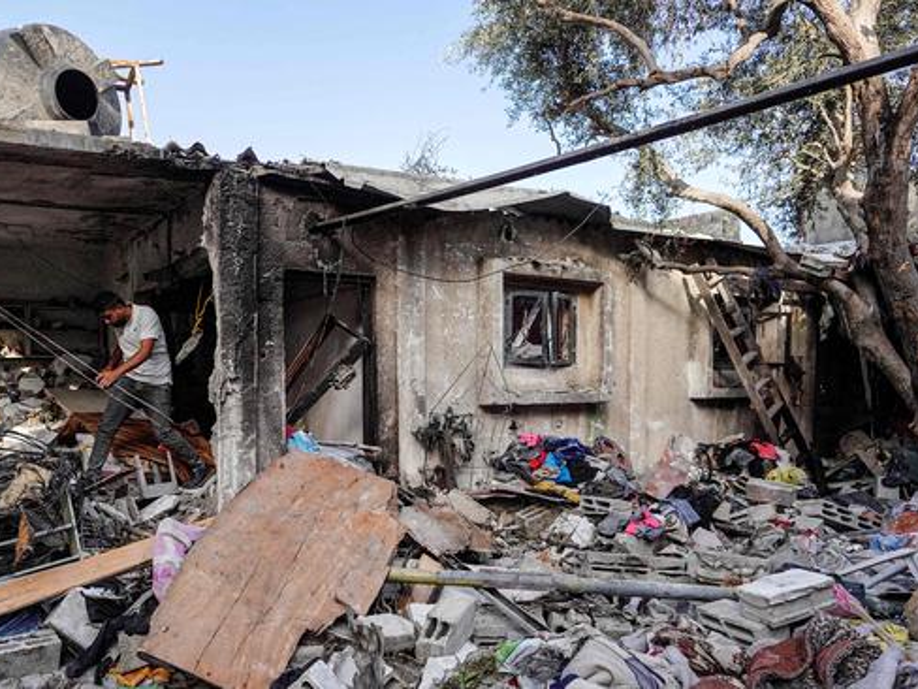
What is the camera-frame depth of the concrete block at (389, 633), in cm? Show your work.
Opposite edges: (364, 625), (414, 625)
Physical size parallel to the image plane ≈ 31.9 cm
Size in the image = 414 - 364 = 50 px
Focal length ≈ 720 px
Distance = focal length * physical size / size in the image = 720 * 31.9 / 50 = 459.4 cm
